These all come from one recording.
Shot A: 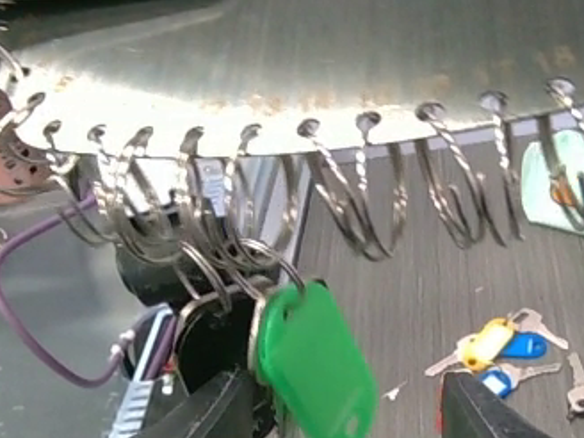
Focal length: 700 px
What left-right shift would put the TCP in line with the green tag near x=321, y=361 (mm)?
5 mm to the left.
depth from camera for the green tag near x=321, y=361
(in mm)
140 mm.
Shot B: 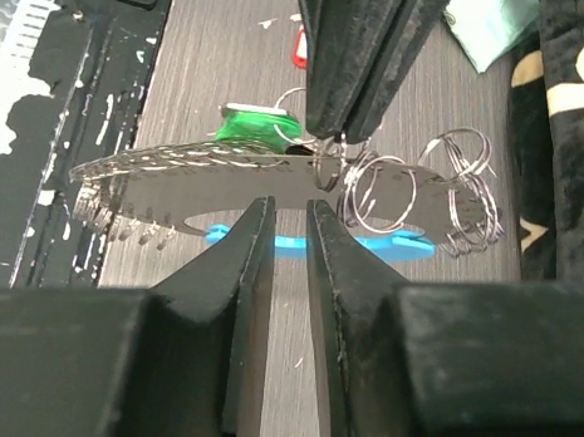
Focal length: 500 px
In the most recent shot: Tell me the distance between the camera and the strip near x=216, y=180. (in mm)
168 mm.
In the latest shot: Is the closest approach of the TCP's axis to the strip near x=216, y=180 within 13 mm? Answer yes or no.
No.
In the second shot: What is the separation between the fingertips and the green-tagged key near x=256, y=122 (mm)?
30 mm.
